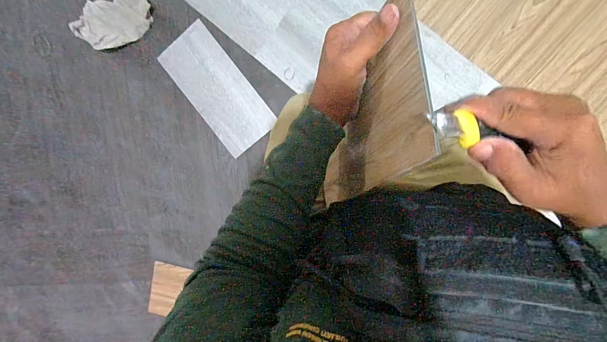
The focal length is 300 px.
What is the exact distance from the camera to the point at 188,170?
800mm

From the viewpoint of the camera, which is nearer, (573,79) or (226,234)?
(226,234)

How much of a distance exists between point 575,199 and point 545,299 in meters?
0.079

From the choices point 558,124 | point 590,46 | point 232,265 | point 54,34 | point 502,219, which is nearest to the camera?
point 558,124

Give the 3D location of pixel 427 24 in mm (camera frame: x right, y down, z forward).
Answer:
(282, -333, 682)

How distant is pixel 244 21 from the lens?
735 millimetres

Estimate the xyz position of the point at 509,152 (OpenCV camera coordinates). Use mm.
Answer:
(145, -13, 211)

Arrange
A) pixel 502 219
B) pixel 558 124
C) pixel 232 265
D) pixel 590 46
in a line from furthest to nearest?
pixel 590 46 > pixel 232 265 > pixel 502 219 > pixel 558 124

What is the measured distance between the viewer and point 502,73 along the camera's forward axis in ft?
2.189

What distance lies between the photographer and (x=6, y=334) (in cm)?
92.2

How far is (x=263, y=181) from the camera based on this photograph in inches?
12.61

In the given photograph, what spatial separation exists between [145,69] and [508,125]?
82.0 cm

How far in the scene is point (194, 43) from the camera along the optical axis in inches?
29.73

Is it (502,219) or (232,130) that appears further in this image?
(232,130)

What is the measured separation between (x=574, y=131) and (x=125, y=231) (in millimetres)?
934

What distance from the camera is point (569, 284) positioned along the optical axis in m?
0.224

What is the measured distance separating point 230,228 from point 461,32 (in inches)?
26.62

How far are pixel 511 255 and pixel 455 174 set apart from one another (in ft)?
0.253

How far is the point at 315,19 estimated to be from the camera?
71.9cm

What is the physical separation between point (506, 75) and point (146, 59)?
86.4cm

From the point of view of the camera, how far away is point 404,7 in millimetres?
243

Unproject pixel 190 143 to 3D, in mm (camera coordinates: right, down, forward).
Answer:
(-298, -72, 790)

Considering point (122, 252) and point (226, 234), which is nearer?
point (226, 234)
